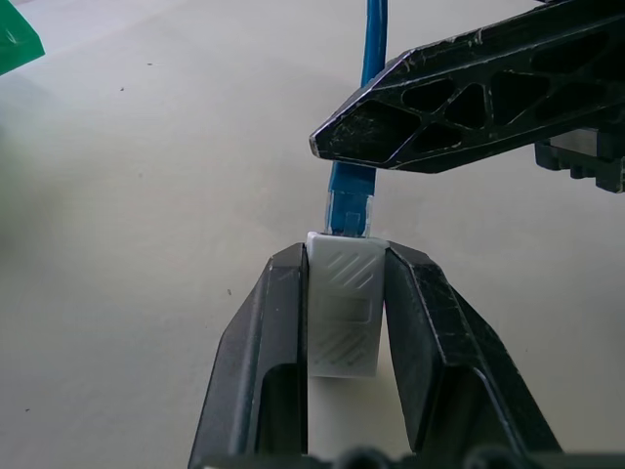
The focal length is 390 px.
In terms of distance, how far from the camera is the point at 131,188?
0.140 metres

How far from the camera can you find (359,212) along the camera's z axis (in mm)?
98

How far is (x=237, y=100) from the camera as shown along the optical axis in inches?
7.61

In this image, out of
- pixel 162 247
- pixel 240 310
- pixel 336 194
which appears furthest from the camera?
pixel 162 247

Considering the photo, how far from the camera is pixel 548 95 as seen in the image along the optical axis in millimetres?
78

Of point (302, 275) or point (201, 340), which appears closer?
point (302, 275)

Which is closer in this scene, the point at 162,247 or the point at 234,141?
the point at 162,247

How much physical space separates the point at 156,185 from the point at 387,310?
0.098 metres

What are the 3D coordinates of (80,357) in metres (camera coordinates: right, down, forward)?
(-0.059, 0.031, 0.097)

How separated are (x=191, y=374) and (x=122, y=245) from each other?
0.165ft

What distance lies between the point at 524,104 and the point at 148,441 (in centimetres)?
11.0

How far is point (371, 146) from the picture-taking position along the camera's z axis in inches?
3.64

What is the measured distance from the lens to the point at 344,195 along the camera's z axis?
0.323 ft

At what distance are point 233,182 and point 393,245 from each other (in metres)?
0.080

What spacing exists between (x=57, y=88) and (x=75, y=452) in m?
0.157

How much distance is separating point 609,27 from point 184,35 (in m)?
0.221

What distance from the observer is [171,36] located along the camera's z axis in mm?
226

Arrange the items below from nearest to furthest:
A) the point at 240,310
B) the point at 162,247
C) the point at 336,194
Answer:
the point at 240,310, the point at 336,194, the point at 162,247

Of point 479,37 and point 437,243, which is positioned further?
point 437,243

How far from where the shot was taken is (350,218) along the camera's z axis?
0.098 metres

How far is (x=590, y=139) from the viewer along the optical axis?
0.319 feet

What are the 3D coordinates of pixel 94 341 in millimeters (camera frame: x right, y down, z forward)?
(-57, 28, 100)

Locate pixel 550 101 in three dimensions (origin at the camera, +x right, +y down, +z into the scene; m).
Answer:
(0.049, -0.028, 0.079)
